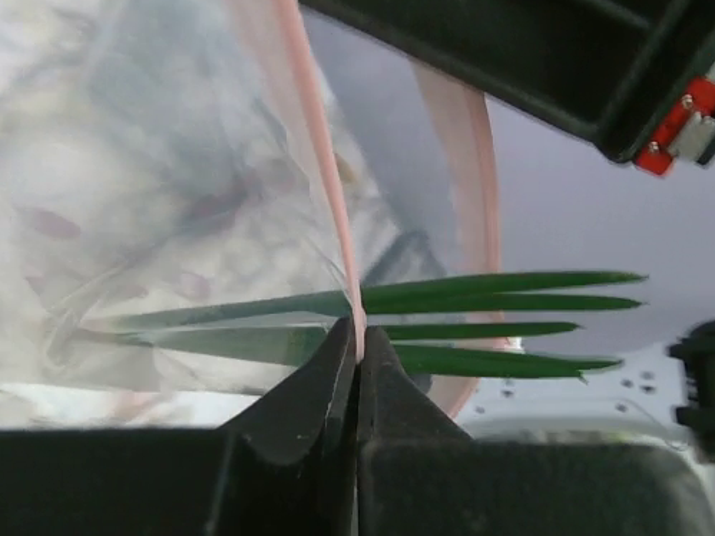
Can you tell if the spot at (195, 26) is closer to the camera than the spot at (532, 207)? Write 1 for yes and 0 for no.
1
dist the spot at (195, 26) to the spot at (532, 207)?
431 millimetres
Would you say the spot at (528, 237) is behind the spot at (72, 317), depth-wise, from the camera's view? Write 1 for yes and 0 for no.
1
distance from the spot at (377, 39) to the spot at (72, 317)?
359 millimetres
In this image, which is closer: the spot at (45, 102) or the spot at (684, 224)?
the spot at (45, 102)
What is the distance between the camera and the spot at (377, 39)?
117 millimetres
